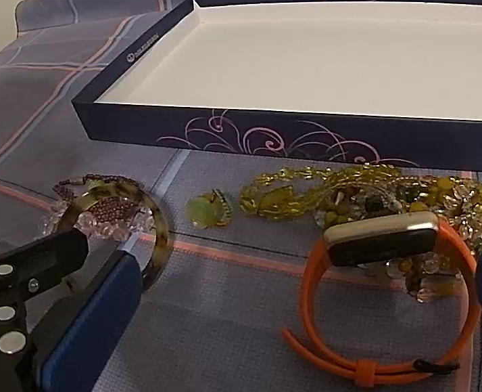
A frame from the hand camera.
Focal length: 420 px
Say which is nearer to the lens: the orange watch at (388, 295) or the empty box at (323, 133).
Answer:
The orange watch
Say which is nearer to the lens: the spot at pixel (170, 13) or the spot at pixel (214, 377).
Answer:
The spot at pixel (214, 377)
Say which is nearer to the lens: the spot at pixel (2, 202) or the spot at pixel (359, 243).
Answer:
The spot at pixel (359, 243)
Say which is nearer to the lens: the spot at pixel (261, 247) or the spot at pixel (186, 194).
Answer:
The spot at pixel (261, 247)
What's the depth of the spot at pixel (73, 335) in this frame?
Answer:
About 8.2 centimeters
